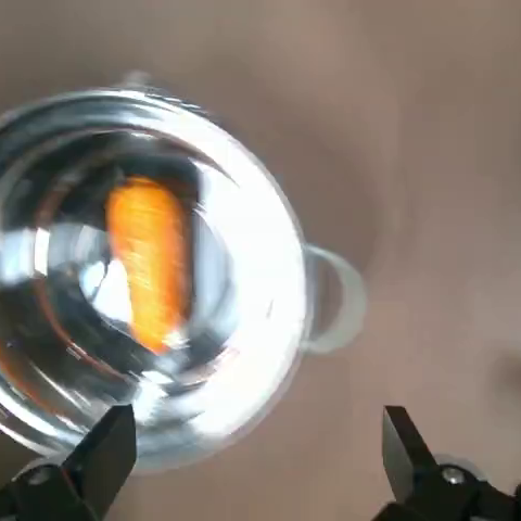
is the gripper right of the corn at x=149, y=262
Yes
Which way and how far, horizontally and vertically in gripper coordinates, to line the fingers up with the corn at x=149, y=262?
It's 9.7 cm to the left and 3.5 cm up in the gripper's frame.
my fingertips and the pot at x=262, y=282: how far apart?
That's about 19.5 cm.
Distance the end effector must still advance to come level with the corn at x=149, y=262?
About 17.3 cm along the axis.
